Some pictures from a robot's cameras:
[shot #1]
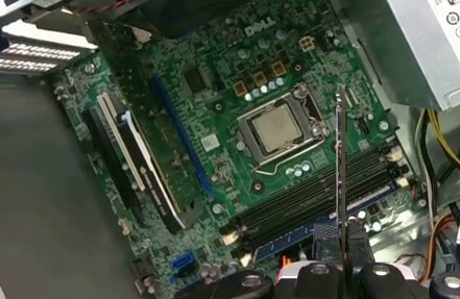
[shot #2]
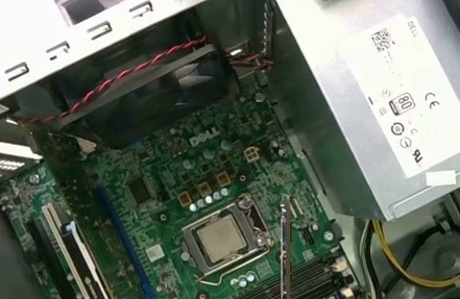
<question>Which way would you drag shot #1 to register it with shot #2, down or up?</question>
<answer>down</answer>
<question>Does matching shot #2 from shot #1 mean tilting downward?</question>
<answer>no</answer>
